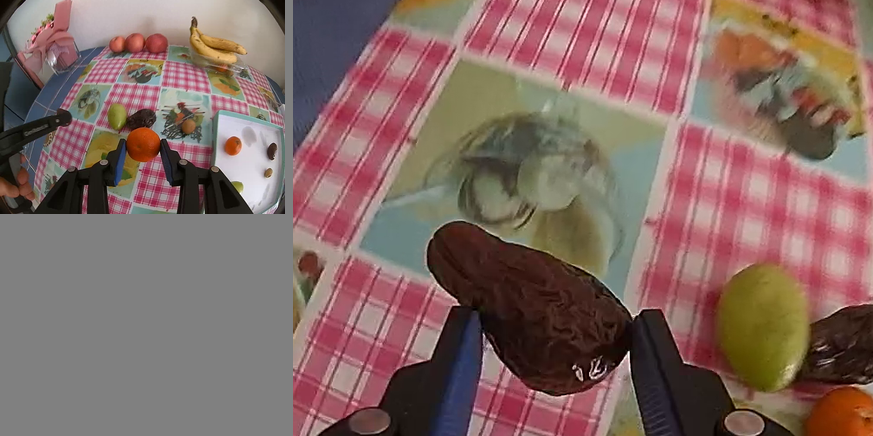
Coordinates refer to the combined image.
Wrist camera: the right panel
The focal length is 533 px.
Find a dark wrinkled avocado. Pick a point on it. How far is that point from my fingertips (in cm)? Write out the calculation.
Where the fingertips would meet: at (548, 319), depth: about 13.1 cm
Dark wrinkled avocado: at (526, 309), depth: about 12.0 cm
Forward = object depth - fingertip depth = 12.0 - 13.1 = -1.1 cm
Right of the fingertips: about -0.5 cm
Down from the fingertips: about -0.5 cm
Straight-line distance = sqrt(forward^2 + right^2 + down^2) = sqrt((-1.1)^2 + (-0.5)^2 + (-0.5)^2) = 1.3 cm
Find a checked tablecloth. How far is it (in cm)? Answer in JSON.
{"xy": [585, 22], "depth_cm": 29.4}
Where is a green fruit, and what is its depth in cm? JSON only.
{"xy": [764, 328], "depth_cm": 19.1}
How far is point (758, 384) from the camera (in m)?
0.192
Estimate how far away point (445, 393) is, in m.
0.081
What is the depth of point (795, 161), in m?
0.268
